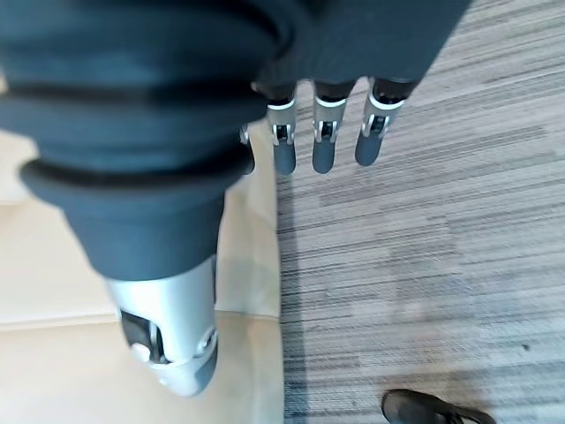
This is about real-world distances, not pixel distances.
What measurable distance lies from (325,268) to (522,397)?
1.306 feet

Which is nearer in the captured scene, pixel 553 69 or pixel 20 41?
pixel 20 41

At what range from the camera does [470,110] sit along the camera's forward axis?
660 millimetres

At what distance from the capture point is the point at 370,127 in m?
0.15

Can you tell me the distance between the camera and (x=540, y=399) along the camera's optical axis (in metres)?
0.45

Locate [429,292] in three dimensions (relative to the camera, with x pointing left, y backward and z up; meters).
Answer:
(-0.319, -0.557, -0.138)

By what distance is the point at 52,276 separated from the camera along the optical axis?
1.025 feet

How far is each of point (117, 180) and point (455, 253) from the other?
662 mm

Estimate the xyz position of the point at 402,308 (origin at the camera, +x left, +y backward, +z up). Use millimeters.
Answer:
(-266, -562, -171)

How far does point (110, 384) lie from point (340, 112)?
0.970ft

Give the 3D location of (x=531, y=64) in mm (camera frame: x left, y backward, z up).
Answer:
(-628, -655, 384)

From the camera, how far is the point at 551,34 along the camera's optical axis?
665 mm

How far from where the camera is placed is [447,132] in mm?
660

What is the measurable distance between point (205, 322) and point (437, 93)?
33.23 inches

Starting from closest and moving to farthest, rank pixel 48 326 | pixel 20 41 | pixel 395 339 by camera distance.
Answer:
pixel 20 41, pixel 48 326, pixel 395 339

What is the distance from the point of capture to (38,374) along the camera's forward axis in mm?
274

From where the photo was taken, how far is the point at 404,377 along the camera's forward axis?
524 mm

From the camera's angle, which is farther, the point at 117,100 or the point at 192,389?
the point at 192,389

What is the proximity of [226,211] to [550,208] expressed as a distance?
635 mm

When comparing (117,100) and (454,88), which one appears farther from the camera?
(454,88)

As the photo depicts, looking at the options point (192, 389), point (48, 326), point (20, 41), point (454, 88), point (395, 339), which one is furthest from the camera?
point (454, 88)

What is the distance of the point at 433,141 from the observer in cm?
66.2

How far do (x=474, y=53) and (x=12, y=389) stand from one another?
3.554 feet
